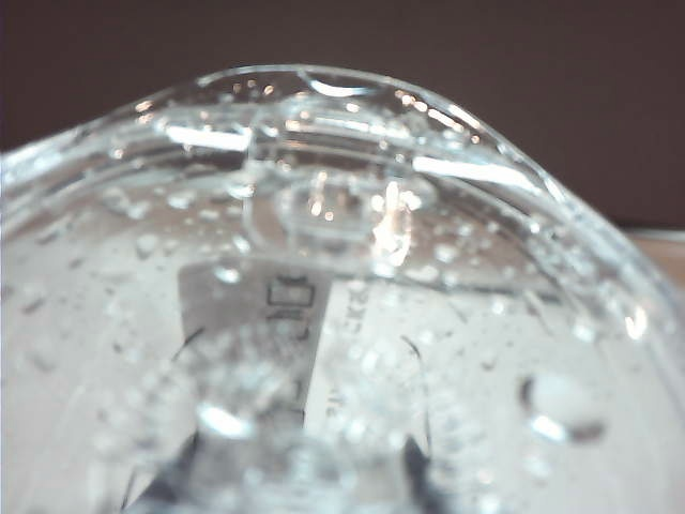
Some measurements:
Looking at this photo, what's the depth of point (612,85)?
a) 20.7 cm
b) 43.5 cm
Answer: b
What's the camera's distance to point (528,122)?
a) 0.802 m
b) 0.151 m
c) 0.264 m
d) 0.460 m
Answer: d
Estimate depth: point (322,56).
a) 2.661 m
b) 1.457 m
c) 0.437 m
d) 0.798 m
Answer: c
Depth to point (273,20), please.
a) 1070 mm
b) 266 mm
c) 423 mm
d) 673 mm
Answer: c
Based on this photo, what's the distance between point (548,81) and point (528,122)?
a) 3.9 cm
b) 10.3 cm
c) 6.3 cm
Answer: a
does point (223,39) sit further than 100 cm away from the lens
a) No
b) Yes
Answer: a
